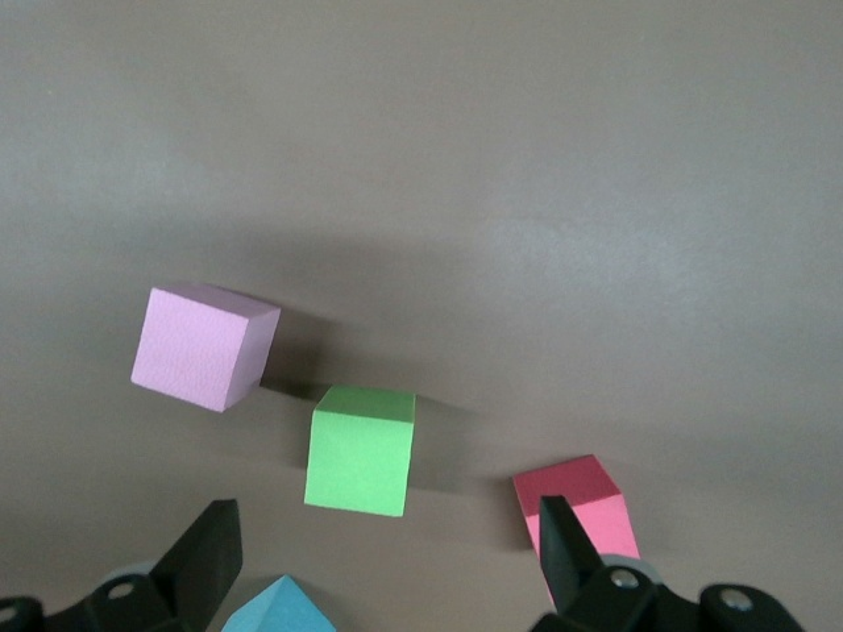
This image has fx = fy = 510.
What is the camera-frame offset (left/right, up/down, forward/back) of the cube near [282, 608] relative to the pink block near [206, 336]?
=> right: 3 cm; down: 19 cm; forward: 6 cm
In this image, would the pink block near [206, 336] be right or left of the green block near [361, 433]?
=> left
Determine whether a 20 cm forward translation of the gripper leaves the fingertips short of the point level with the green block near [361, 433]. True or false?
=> false
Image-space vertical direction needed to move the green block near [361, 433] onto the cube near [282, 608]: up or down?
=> down
